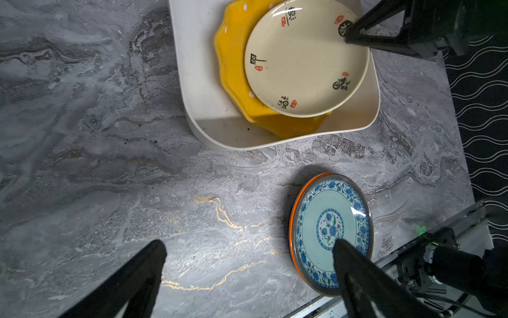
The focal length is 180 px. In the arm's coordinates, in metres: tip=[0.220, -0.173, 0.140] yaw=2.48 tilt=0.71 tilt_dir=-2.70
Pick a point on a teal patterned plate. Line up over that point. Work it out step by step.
Teal patterned plate: at (329, 225)
Spot straight below the gripper: (208, 212)
Error right in the picture ≈ 0.184 m
Error up in the picture ≈ -0.028 m
Picture right, in the arm's axes = (cos(yaw), sin(yaw)) = (cos(2.48), sin(2.48)) = (-0.789, 0.614)
Picture up, in the arm's axes = (-sin(yaw), cos(yaw)) = (-0.614, -0.789)
Move = error right × picture right + error up × picture up = 0.184 × (-0.789, 0.614) + (-0.028) × (-0.614, -0.789) = (-0.128, 0.135) m
New position = tip + move = (0.220, -0.173) + (-0.128, 0.135) = (0.092, -0.038) m
Distance to move = √((-0.128)² + 0.135²) = 0.186 m
Lined up before moving (within 0.02 m)? 0.186 ≥ 0.02, so no
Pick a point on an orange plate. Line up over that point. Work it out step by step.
Orange plate: at (291, 220)
Spot straight below the gripper: (208, 212)
Error right in the picture ≈ 0.103 m
Error up in the picture ≈ -0.011 m
Picture right, in the arm's axes = (cos(yaw), sin(yaw)) = (cos(2.48), sin(2.48)) = (-0.789, 0.614)
Picture up, in the arm's axes = (-sin(yaw), cos(yaw)) = (-0.614, -0.789)
Move = error right × picture right + error up × picture up = 0.103 × (-0.789, 0.614) + (-0.011) × (-0.614, -0.789) = (-0.075, 0.072) m
New position = tip + move = (0.220, -0.173) + (-0.075, 0.072) = (0.145, -0.101) m
Distance to move = √((-0.075)² + 0.072²) = 0.104 m
Lined up before moving (within 0.02 m)? 0.104 ≥ 0.02, so no
